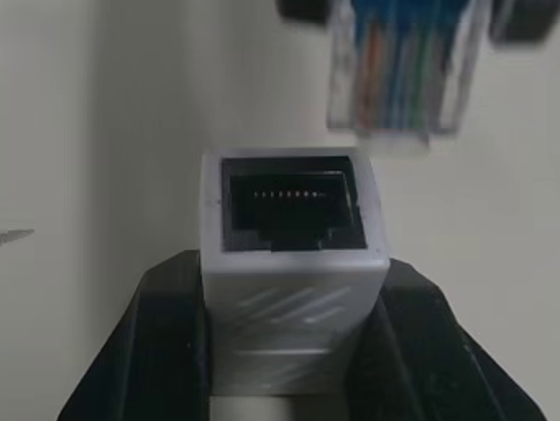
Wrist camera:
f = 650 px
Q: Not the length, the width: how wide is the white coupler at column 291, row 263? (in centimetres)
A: 2.0 cm
